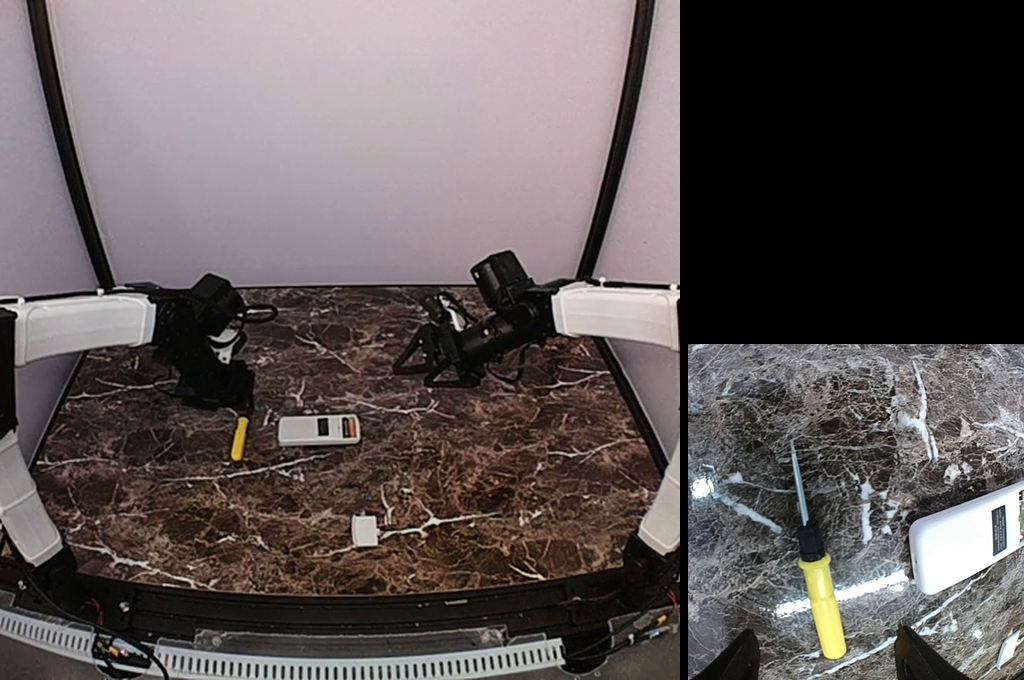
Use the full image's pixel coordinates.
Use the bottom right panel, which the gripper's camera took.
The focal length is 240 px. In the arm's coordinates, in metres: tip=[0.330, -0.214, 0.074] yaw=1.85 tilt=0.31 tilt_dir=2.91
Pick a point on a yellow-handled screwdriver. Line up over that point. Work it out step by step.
Yellow-handled screwdriver: at (821, 596)
Going straight down, the gripper lands at: (815, 594)
Gap right in the image ≈ 0.004 m
Gap up in the image ≈ -0.002 m
Image right, in the arm's axes = (cos(yaw), sin(yaw)) = (cos(1.85), sin(1.85)) = (-0.276, 0.961)
Image up, in the arm's axes = (-sin(yaw), cos(yaw)) = (-0.961, -0.276)
Move = gap right * image right + gap up * image up = 0.004 * (-0.276, 0.961) + (-0.002) * (-0.961, -0.276) = (0.001, 0.004) m
New position = tip + move = (0.330, -0.214) + (0.001, 0.004) = (0.331, -0.210) m
Distance to move = sqrt(0.001^2 + 0.004^2) = 0.004 m
Lined up before the move (within 0.02 m)? 0.004 < 0.02, so yes
